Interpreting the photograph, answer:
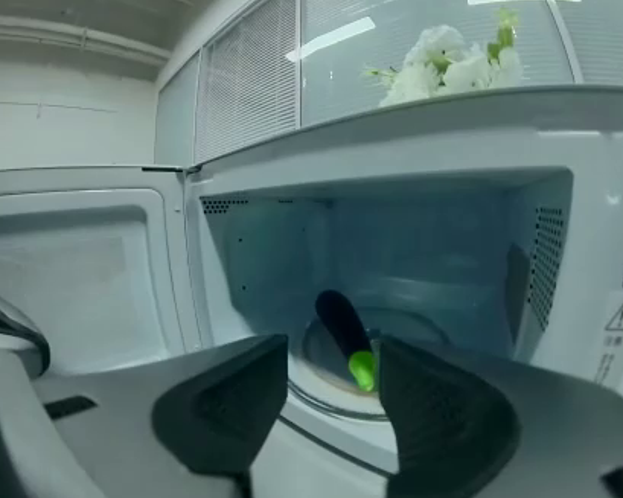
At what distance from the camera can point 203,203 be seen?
22.6 centimetres

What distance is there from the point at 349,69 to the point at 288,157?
926 millimetres

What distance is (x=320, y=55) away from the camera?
2.704 ft

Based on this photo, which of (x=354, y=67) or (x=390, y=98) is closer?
(x=390, y=98)

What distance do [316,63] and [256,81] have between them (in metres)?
0.429

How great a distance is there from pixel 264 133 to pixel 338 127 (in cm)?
115.9

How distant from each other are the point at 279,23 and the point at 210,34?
868 millimetres

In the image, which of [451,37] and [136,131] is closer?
[451,37]

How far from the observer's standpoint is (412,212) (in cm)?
35.2

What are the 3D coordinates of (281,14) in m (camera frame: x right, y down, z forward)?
(-0.200, -1.303, 0.917)

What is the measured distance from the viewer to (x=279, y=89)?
39.35 inches

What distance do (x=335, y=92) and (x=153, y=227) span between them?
914 millimetres

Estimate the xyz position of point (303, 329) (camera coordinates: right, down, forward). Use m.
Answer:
(-0.011, 0.106, 0.298)

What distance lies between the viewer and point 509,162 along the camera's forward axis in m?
0.067

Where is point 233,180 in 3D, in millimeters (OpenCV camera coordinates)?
(-63, -54, 177)

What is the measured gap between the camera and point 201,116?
4.907 ft

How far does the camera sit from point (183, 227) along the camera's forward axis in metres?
0.221

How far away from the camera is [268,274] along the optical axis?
0.327 meters

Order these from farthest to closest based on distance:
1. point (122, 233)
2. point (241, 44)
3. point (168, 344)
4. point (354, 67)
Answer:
point (241, 44)
point (354, 67)
point (168, 344)
point (122, 233)

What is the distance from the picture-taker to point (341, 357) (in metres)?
0.229

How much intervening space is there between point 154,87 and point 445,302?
11.422ft

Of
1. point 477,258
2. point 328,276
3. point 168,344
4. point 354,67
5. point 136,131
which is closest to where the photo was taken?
point 168,344

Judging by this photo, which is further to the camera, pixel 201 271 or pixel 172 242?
pixel 201 271
